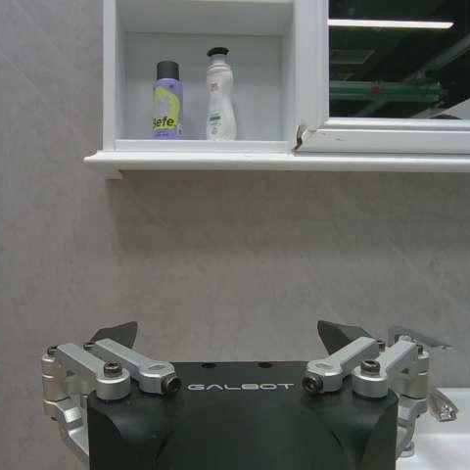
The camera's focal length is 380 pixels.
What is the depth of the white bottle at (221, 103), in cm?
58.4
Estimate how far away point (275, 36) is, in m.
0.655
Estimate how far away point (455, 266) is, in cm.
67.2
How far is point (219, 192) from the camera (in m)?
0.655
